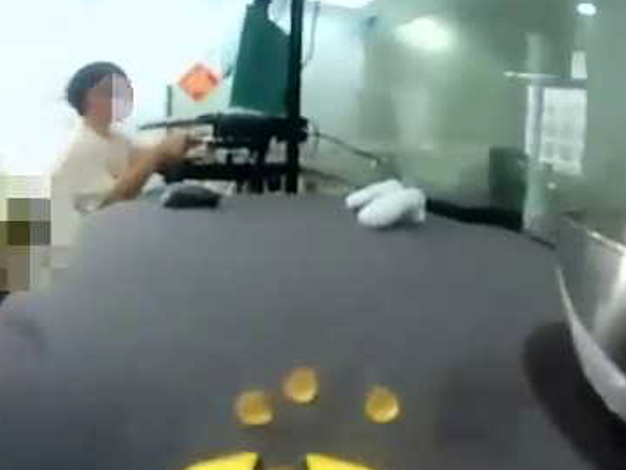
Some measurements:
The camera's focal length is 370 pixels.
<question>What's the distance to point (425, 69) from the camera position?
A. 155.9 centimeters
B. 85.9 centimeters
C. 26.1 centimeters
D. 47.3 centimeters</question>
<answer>B.</answer>
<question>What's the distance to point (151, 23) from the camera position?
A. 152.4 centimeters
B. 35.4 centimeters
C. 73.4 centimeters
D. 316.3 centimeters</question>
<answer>D.</answer>
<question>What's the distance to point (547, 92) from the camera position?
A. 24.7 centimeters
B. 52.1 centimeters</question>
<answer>B.</answer>
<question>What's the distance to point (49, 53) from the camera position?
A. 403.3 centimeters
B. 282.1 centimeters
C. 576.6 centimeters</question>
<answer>B.</answer>
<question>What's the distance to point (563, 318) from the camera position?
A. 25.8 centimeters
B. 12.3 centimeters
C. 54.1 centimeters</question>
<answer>A.</answer>
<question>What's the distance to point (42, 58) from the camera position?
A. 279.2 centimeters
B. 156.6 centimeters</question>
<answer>A.</answer>
